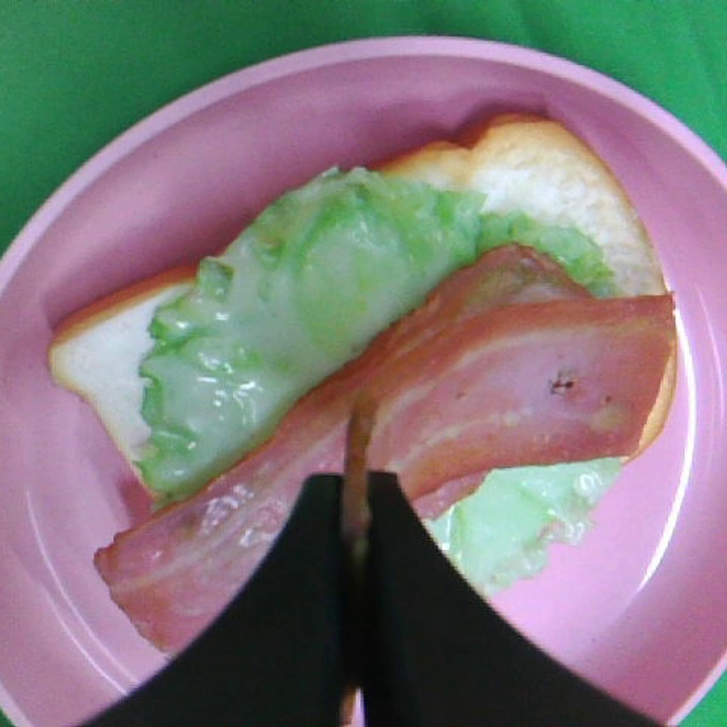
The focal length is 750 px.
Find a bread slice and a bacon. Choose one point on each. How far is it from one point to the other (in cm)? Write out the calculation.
Bread slice: at (527, 165), depth ≈ 16.7 cm
Bacon: at (515, 370), depth ≈ 16.7 cm
Difference across the image ≈ 4.6 cm
Depth difference = 16.7 - 16.7 = 0.0 cm
Distance = √(difference across the image² + depth difference²) = √(4.6² + 0.0²) = 4.6 cm
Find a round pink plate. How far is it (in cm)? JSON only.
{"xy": [645, 606], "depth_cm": 21.7}
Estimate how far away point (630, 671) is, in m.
0.213
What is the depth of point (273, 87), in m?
0.151
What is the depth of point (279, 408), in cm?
16.8
